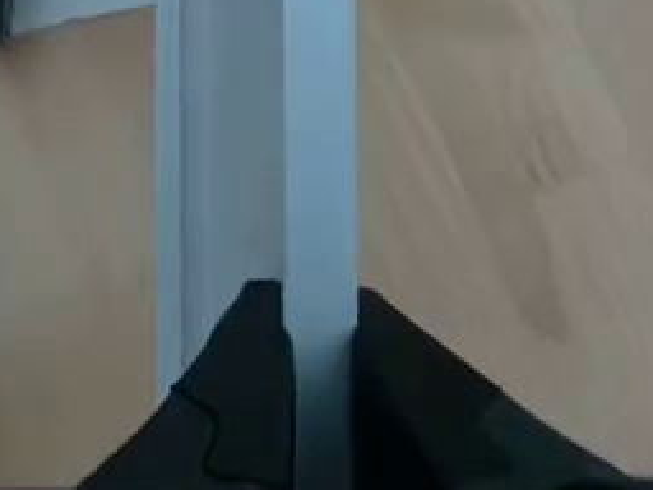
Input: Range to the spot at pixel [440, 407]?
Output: 0.075 meters
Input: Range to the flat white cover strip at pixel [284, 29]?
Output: 0.091 meters
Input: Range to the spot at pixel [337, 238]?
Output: 0.091 meters
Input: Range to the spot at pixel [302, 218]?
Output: 0.090 meters
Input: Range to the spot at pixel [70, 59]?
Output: 0.181 meters
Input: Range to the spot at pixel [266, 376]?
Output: 0.079 meters
